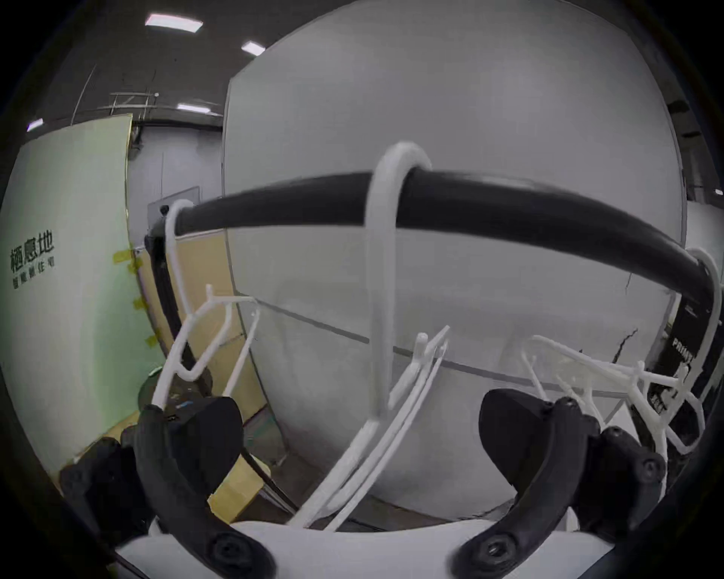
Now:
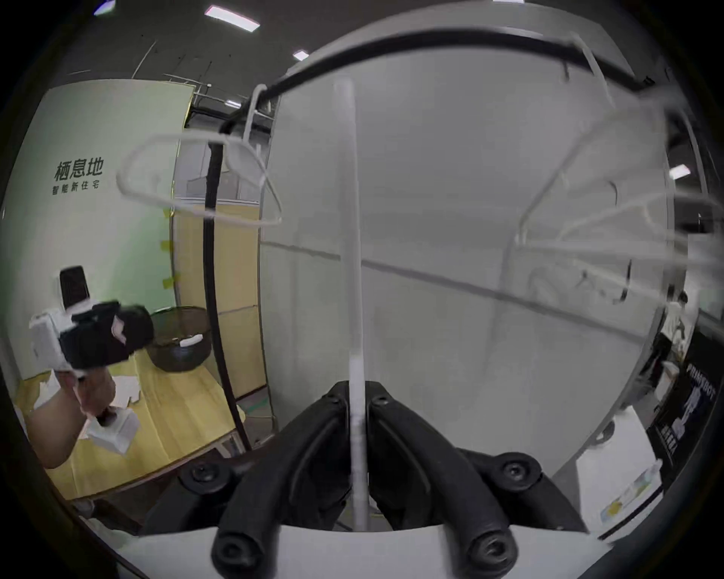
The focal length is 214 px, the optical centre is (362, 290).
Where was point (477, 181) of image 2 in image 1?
[487, 271]
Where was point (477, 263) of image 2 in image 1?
[479, 351]
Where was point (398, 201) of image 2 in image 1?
[395, 286]
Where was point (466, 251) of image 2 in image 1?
[468, 341]
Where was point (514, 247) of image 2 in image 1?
[516, 337]
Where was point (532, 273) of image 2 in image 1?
[530, 358]
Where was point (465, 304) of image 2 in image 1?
[465, 382]
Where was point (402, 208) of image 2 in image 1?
[400, 294]
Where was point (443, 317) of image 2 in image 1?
[445, 391]
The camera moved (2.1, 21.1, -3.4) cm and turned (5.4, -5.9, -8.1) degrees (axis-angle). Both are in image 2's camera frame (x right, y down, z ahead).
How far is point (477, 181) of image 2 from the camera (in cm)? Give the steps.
In image 1: (487, 271)
Lens distortion: too large to triangulate
Estimated depth ≈ 30.2 cm
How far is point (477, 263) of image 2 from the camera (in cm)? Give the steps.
In image 1: (479, 351)
Lens distortion: too large to triangulate
Estimated depth ≈ 32.8 cm
